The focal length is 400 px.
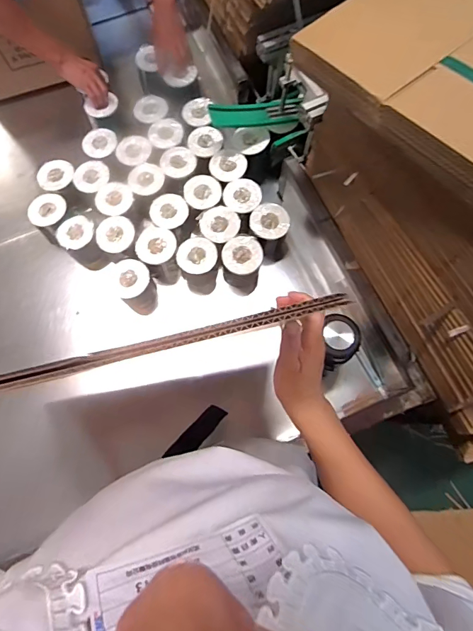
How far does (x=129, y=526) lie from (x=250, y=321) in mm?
185

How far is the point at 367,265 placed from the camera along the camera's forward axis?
83.2cm

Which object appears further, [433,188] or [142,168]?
[142,168]

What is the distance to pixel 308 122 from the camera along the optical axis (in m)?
0.80

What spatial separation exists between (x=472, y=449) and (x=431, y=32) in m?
0.84

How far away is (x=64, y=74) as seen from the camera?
0.91 m

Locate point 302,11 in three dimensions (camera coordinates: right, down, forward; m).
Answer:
(0.146, -0.672, 0.812)

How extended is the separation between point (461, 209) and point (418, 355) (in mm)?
305

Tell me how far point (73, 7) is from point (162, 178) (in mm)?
529

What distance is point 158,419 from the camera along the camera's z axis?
46.35 inches

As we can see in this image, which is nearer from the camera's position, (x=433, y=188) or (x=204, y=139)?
(x=433, y=188)

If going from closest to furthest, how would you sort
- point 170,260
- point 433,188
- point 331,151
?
point 433,188
point 331,151
point 170,260

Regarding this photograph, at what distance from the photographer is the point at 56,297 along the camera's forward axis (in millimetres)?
995

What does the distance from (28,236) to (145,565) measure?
0.97 m

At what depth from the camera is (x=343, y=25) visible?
575 mm

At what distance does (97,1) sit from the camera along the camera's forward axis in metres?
1.20

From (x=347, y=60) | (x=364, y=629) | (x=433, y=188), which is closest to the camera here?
(x=364, y=629)

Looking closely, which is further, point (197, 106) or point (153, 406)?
point (153, 406)

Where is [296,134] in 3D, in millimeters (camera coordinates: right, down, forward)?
(147, -455, 955)

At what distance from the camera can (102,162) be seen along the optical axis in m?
0.95

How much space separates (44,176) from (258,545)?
3.159ft

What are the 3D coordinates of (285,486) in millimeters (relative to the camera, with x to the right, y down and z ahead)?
(40, 145, 373)

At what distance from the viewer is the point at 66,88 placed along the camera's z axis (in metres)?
1.08
